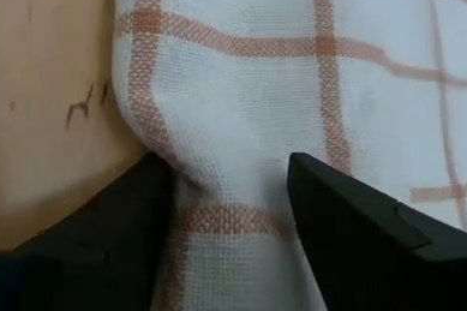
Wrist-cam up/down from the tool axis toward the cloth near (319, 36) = up
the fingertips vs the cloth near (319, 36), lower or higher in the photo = lower
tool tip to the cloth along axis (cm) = 2.8
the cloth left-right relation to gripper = right
